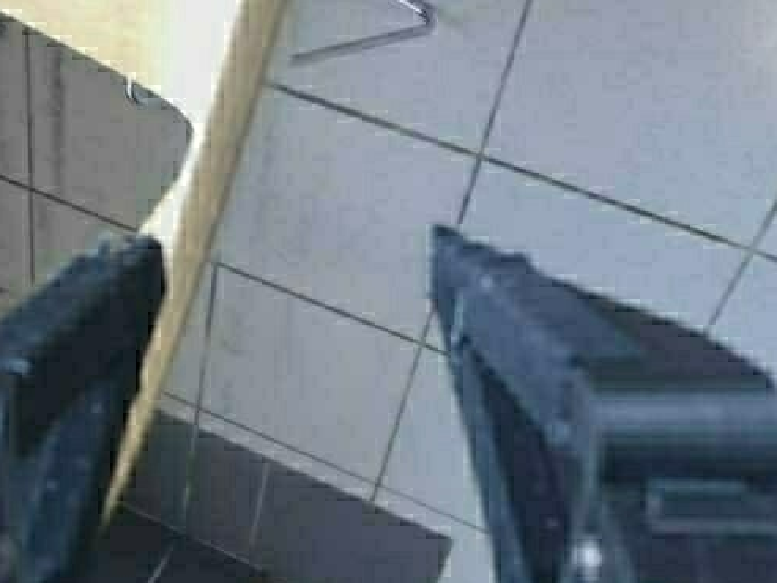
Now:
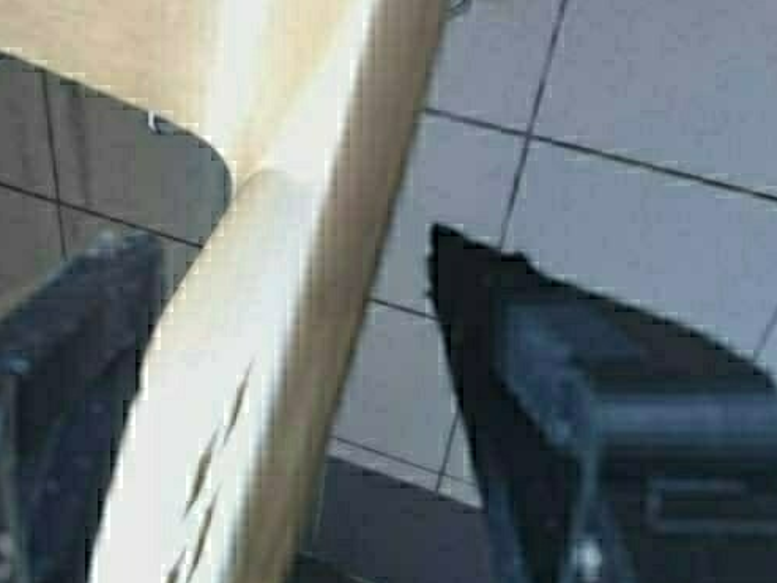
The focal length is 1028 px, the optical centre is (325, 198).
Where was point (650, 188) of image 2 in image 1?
[588, 214]
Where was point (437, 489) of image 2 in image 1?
[373, 501]
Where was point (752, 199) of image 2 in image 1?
[681, 232]
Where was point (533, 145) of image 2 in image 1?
[483, 165]
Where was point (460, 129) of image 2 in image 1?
[416, 145]
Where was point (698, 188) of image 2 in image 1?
[633, 217]
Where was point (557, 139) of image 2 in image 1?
[506, 162]
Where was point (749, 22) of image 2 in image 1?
[687, 64]
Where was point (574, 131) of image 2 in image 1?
[522, 155]
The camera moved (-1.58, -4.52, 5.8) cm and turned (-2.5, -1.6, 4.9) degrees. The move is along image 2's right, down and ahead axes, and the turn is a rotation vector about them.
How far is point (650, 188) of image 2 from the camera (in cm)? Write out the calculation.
Same point in image 1: (588, 214)
Lens distortion: small
Without the rotation = (588, 214) rotated by (2.5, 1.6, -4.9) degrees = (617, 145)
Shift in y = 145 - 188 = -43 px
Pixels from centre = 145 - 198 = -53 px
Depth = (focal length * move down - pixels from centre * move ahead) / shift = (1028 * (-4.52) - (-53) * 5.8) / (-43) = (-4646.56 - (-307.4)) / (-43) = -4339.16 / (-43) = 100.9 cm
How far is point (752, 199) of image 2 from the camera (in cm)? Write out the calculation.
Same point in image 1: (681, 232)
Lens distortion: small
Without the rotation = (681, 232) rotated by (2.5, 1.6, -4.9) degrees = (713, 155)
Shift in y = 155 - 199 = -44 px
Pixels from centre = 155 - 198 = -43 px
Depth = (focal length * move down - pixels from centre * move ahead) / shift = (1028 * (-4.52) - (-43) * 5.8) / (-44) = (-4646.56 - (-249.4)) / (-44) = -4397.16 / (-44) = 99.9 cm
